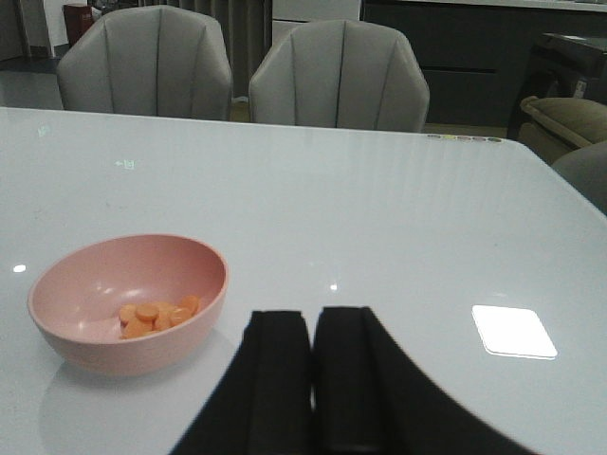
Query: I'd like the distance from the camera to the surface at x=170, y=101. Measure in centimetres.
Result: About 134.7 cm.
Query: Which is the closer of the two, the surface at x=513, y=286 or the surface at x=73, y=397?
Result: The surface at x=73, y=397.
Query: Work out how far the surface at x=387, y=149 is from the camera's viewpoint. Measure in centimetres.
Result: About 79.2 cm.
Query: Between the surface at x=131, y=38 and the surface at x=236, y=216, which is further from where the shot was taken?
Result: The surface at x=131, y=38.
Query: What is the depth value of the surface at x=188, y=189? Measure in centimetres.
Result: About 61.9 cm.
